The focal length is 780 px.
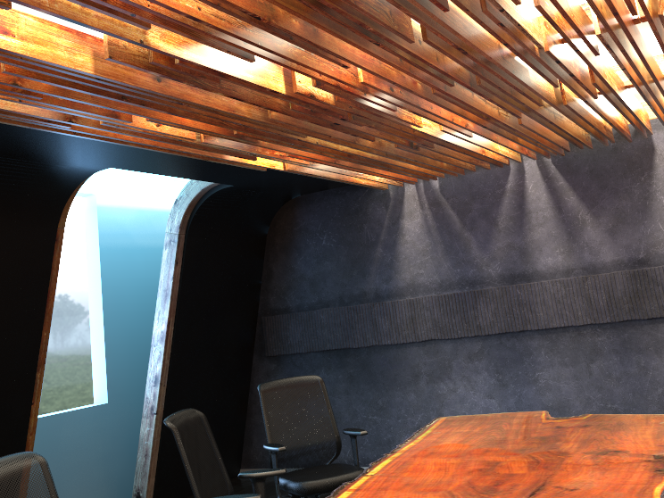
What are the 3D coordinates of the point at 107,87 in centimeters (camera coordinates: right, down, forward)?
(-116, -82, 391)

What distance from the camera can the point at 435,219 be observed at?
850cm

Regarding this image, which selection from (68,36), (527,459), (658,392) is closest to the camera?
(68,36)

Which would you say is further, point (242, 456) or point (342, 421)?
point (242, 456)

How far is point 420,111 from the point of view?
537 centimetres

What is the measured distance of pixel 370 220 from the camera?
885 cm

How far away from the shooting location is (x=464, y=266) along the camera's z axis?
836cm

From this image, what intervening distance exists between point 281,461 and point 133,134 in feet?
9.03

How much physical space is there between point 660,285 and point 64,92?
18.8 feet

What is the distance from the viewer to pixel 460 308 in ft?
27.4

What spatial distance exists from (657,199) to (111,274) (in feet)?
18.6

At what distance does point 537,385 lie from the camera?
802 cm

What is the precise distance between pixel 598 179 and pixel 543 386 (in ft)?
6.76

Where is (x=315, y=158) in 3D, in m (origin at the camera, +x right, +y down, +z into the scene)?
(-0.13, -0.74, 6.43)

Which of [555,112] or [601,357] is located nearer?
[555,112]

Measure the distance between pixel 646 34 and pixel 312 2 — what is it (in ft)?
13.8

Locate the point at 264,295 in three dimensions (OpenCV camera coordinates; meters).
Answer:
(-0.80, 0.55, 9.49)

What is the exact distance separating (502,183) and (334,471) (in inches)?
141

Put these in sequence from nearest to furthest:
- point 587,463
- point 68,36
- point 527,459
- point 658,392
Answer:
point 68,36 < point 587,463 < point 527,459 < point 658,392

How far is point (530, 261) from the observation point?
8.04 m

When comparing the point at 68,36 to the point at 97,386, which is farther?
the point at 97,386

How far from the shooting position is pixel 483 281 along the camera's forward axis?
827 centimetres

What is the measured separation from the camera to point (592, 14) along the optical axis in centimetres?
412
